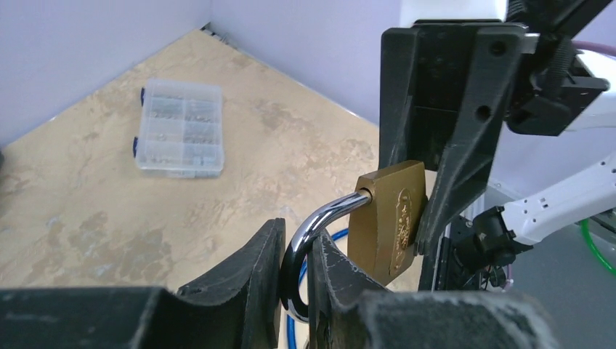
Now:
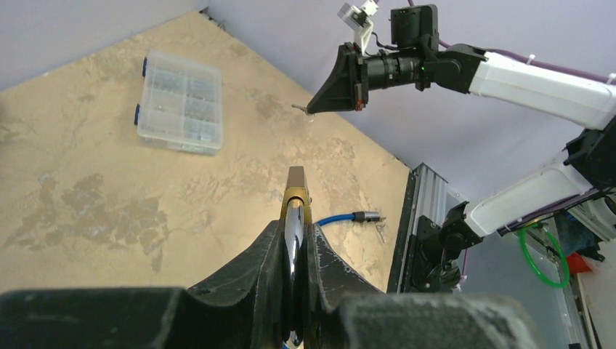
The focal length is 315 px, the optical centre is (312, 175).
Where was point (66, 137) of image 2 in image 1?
[72, 179]
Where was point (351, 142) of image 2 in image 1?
[368, 141]
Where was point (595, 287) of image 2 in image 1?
out of view
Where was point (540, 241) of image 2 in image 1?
[610, 229]
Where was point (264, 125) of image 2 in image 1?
[271, 137]
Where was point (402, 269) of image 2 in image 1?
[434, 278]
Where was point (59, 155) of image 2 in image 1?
[66, 198]
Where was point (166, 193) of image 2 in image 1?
[170, 223]
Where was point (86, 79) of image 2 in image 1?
[90, 117]
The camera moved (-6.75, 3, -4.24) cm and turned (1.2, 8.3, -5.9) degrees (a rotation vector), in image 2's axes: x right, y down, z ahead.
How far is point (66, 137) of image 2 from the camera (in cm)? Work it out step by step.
Match in image 1: (72, 179)
Lens distortion: small
With the camera's turn undone = (72, 179) rotated by (-1.2, -8.3, 5.9) degrees = (-9, 156)
Disparity in x = -9 - 66 = -75 px
Pixels from centre = -9 - 312 = -321 px
Depth = (focal length * move right - pixels from centre * move ahead) / disparity = (315 * (-6.75) - (-321) * (-4.24)) / (-75) = (-2126.25 - 1361.04) / (-75) = -3487.29 / (-75) = 46.5 cm
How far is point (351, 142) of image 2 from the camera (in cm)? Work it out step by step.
Match in image 1: (368, 141)
Lens distortion: small
With the camera's turn undone = (368, 141) rotated by (-1.2, -8.3, 5.9) degrees = (325, 152)
Disparity in x = 325 - 351 = -26 px
Pixels from centre = 325 - 312 = 13 px
Depth = (focal length * move right - pixels from centre * move ahead) / disparity = (315 * (-6.75) - 13 * (-4.24)) / (-26) = (-2126.25 - (-55.12)) / (-26) = -2071.13 / (-26) = 79.7 cm
